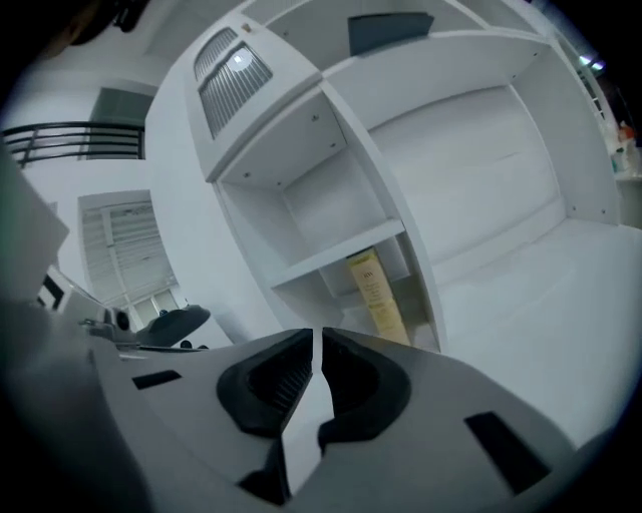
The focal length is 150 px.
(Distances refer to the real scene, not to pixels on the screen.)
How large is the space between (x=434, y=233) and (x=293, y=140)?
424 millimetres

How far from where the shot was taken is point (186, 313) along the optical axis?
0.535 meters

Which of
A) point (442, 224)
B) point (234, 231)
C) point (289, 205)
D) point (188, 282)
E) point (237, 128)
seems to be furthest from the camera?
point (188, 282)

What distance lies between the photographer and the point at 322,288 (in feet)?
1.512

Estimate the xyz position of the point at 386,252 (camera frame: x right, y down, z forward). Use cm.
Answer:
(19.0, -0.1, 41.5)

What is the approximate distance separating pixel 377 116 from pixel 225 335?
1083 millimetres

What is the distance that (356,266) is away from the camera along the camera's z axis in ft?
0.746

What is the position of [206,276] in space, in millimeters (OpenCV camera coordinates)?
(-708, 140, 802)

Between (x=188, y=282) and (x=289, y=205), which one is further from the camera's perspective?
(x=188, y=282)

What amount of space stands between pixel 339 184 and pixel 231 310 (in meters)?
0.863

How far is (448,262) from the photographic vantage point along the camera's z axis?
1.181ft

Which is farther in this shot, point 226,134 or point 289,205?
point 289,205

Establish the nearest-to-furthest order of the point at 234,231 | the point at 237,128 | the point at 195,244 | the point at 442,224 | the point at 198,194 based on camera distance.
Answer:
the point at 237,128 < the point at 234,231 < the point at 442,224 < the point at 198,194 < the point at 195,244

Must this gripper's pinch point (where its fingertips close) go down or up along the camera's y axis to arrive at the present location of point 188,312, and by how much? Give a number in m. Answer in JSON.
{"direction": "down", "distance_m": 0.223}

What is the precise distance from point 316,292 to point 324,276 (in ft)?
0.280

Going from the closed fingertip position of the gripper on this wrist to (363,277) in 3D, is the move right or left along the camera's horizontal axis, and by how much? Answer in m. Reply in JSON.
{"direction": "right", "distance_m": 0.073}

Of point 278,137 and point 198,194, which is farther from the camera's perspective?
point 198,194

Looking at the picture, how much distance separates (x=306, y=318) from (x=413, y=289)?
1.013 feet

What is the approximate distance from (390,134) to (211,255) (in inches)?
37.47

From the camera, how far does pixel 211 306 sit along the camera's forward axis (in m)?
0.876

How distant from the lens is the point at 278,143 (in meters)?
0.250

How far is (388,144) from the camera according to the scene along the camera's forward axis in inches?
13.81

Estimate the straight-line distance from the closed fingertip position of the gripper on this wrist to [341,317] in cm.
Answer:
40.9

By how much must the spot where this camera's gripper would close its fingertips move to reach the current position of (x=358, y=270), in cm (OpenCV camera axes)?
(6.5, -2.7, 12.2)

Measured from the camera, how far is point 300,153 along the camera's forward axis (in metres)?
0.316

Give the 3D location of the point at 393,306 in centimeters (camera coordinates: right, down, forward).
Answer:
(12.1, 8.7, 22.9)

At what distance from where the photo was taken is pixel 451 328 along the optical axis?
14.31 inches
